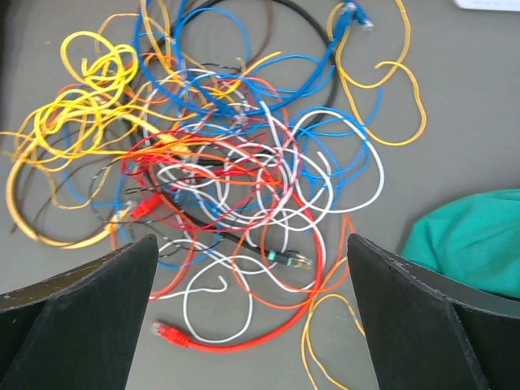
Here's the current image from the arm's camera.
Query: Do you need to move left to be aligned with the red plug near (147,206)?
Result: yes
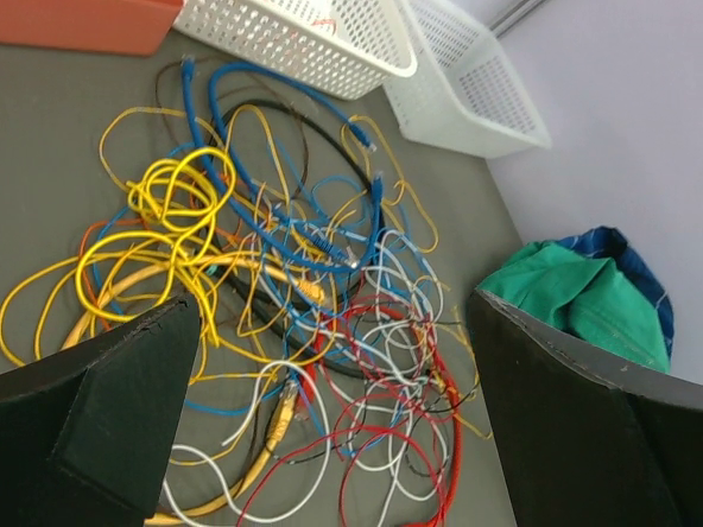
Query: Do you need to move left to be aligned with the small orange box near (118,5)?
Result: yes
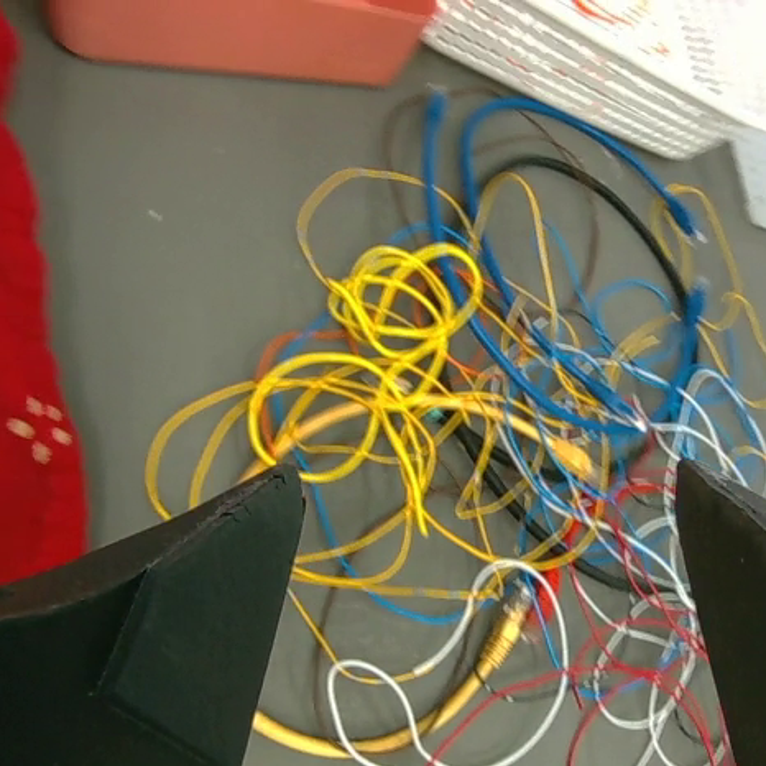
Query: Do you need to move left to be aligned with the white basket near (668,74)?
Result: no
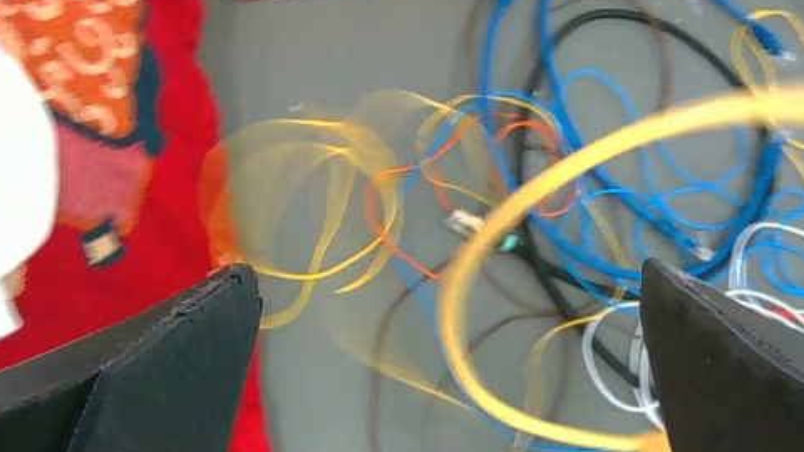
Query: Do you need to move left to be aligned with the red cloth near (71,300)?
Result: yes
